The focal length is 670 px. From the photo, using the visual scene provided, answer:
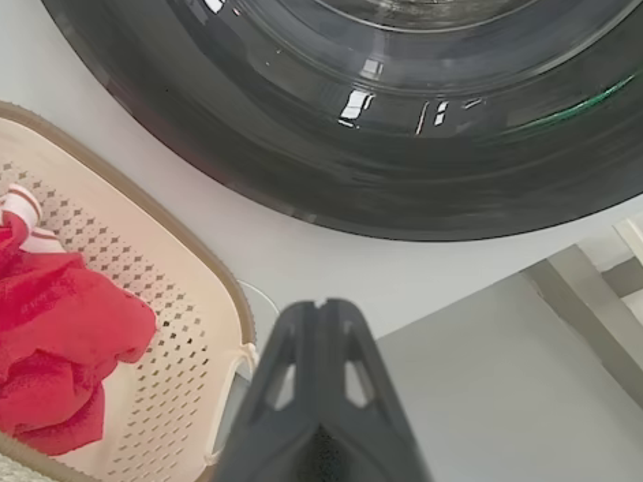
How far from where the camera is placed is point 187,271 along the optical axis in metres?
0.565

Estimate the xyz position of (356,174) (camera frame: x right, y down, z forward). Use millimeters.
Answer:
(24, -44, 446)

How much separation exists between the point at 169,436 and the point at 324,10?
0.329m

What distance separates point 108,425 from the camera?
1.730ft

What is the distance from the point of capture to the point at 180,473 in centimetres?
45.6

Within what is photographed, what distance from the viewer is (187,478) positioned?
17.47 inches

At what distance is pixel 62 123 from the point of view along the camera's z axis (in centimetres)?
50.8

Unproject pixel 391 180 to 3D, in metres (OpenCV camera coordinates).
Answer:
(0.047, -0.040, 0.445)

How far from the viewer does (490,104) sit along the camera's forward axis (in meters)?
0.418

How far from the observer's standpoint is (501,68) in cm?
42.1

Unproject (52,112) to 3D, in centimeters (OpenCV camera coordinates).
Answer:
(-20.6, -9.8, 50.3)

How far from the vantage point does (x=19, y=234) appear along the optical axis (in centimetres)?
46.3

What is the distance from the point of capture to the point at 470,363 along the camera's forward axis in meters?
1.176

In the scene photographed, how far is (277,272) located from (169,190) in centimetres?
11.8

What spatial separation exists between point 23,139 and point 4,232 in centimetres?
8.0

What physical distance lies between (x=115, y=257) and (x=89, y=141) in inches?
4.04

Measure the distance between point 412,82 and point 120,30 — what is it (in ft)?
0.632

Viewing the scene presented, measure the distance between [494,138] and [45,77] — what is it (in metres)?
0.324
